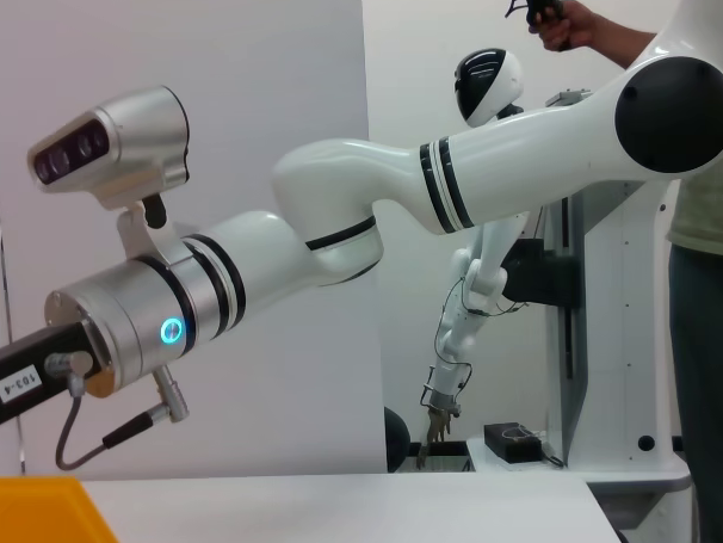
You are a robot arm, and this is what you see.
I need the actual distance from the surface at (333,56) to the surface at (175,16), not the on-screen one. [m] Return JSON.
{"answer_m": 0.167}
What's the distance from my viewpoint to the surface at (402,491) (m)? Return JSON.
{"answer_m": 0.712}
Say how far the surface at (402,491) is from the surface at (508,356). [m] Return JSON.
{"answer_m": 1.971}
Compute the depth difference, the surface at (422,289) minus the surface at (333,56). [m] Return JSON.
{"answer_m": 1.802}
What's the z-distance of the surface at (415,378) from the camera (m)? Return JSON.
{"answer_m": 2.618}
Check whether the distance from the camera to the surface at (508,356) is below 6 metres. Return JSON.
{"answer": true}
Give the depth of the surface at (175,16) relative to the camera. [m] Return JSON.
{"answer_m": 0.751}
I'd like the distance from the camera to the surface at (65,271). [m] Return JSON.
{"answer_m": 0.784}
